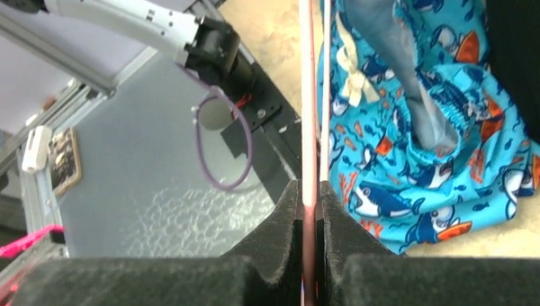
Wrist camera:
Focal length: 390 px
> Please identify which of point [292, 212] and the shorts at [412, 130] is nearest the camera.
point [292, 212]
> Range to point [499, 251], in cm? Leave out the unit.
42.7
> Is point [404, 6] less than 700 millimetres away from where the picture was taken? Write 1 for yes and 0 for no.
1
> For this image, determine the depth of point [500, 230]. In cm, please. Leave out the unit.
43.3
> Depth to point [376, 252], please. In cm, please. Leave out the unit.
7.9
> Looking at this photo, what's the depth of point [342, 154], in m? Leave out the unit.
0.508
